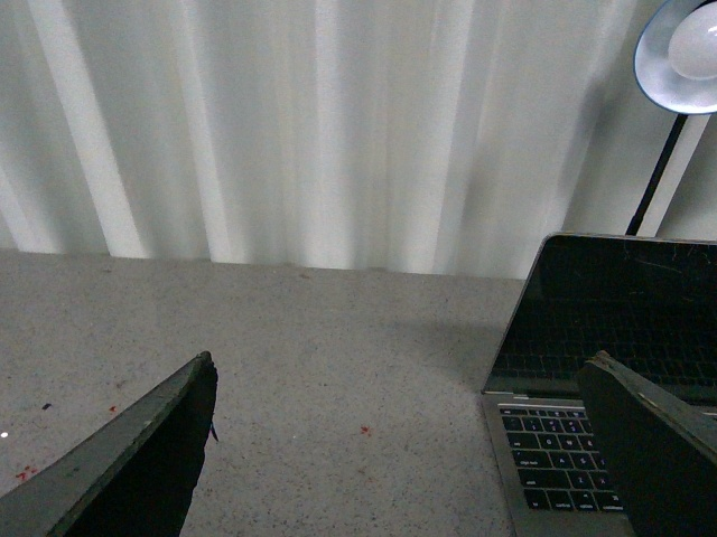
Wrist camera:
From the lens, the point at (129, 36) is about 53 cm away.
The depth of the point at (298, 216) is 63 cm.
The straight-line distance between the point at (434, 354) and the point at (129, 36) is 52 cm.
